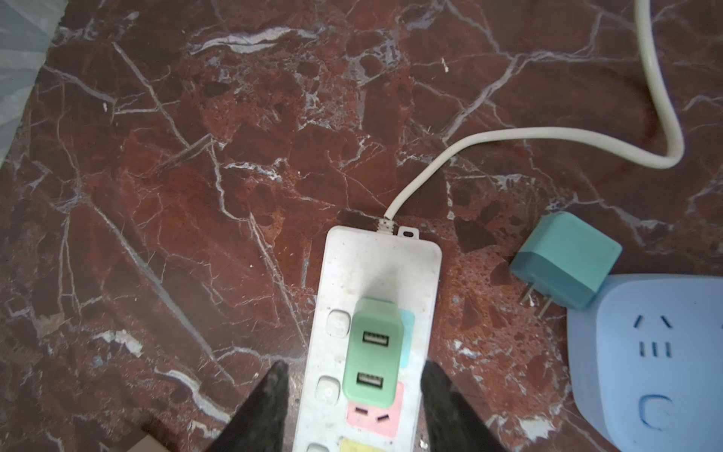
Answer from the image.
<question>i need the depth for pixel (426, 44)</question>
<answer>Estimated at 0.207 m.</answer>
<question>Who's closer to the camera, pixel (104, 136) or the green plug seen at (371, 354)?</question>
<answer>Looks like the green plug seen at (371, 354).</answer>
<question>Can you tell if pixel (351, 86) is more than 0.4 m away from the camera? Yes or no?</question>
<answer>no</answer>
<question>Find the depth of pixel (622, 96).</question>
<answer>Looks like 0.182 m.</answer>
<question>Seen from the camera, which is farther off, pixel (63, 185) or pixel (368, 191)?</question>
<answer>I'd go with pixel (63, 185).</answer>
<question>What's the range from the camera to pixel (234, 417)?</question>
<answer>Roughly 0.068 m from the viewpoint.</answer>
<question>Measure the straight-line distance from pixel (368, 191) to pixel (234, 417).</question>
<answer>Approximately 0.163 m.</answer>
